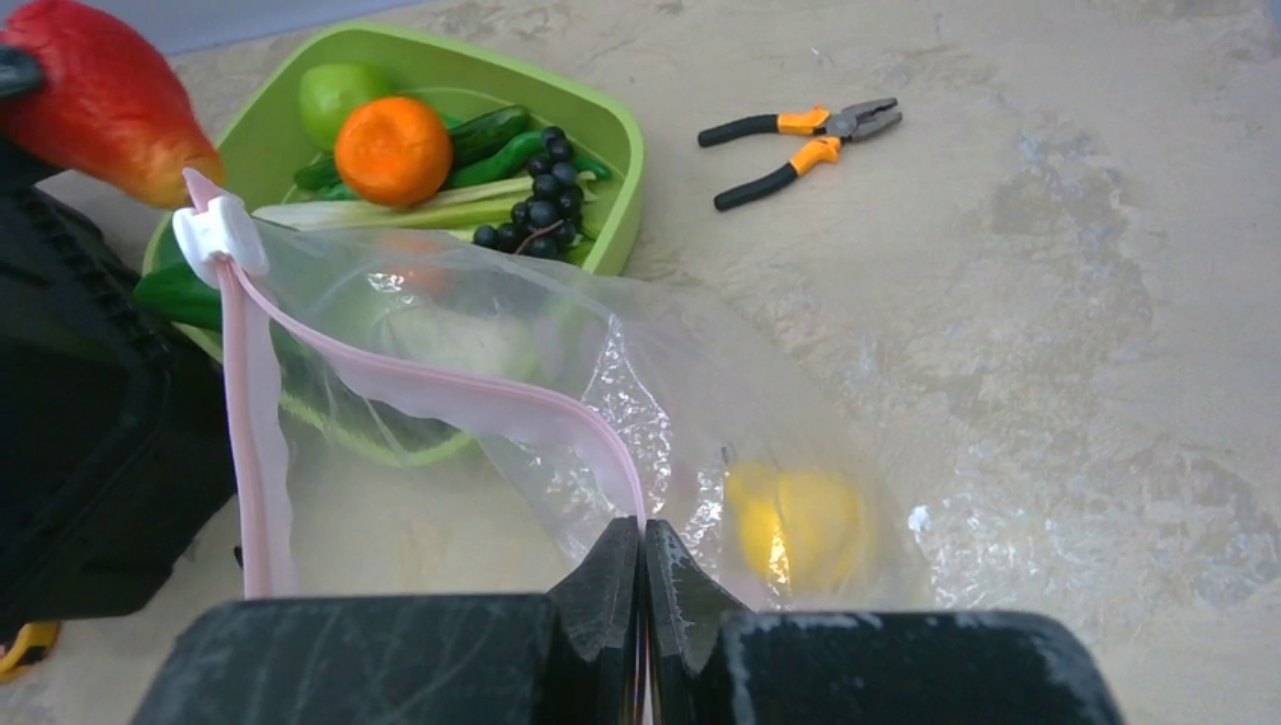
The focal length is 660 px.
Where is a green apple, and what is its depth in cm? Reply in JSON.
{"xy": [340, 86], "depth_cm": 51.0}
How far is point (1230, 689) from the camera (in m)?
0.315
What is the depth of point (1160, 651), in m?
0.326
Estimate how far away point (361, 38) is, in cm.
52.7
